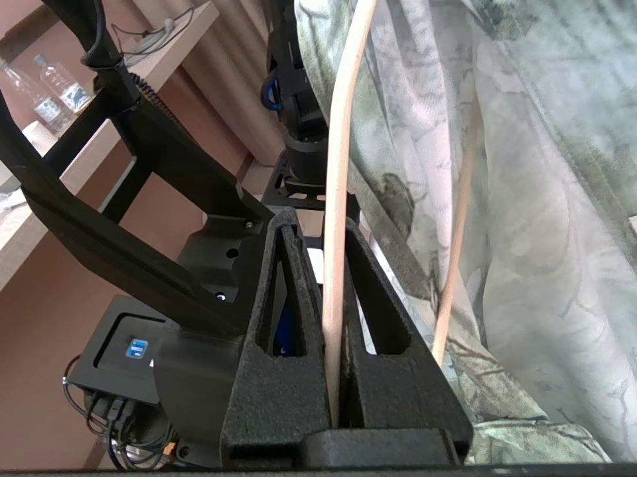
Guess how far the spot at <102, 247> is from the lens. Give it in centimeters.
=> Roughly 21.0cm.
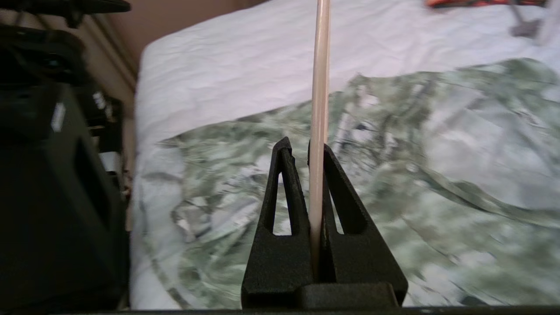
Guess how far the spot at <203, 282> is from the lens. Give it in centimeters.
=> Roughly 32.7cm.
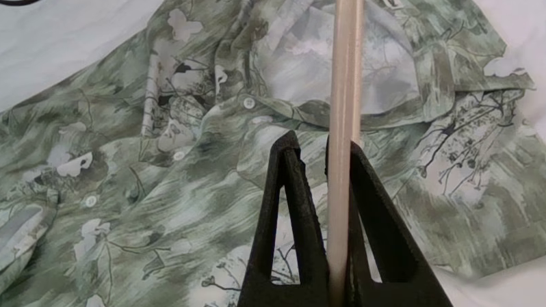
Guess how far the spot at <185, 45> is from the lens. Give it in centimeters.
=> Roughly 53.2cm.
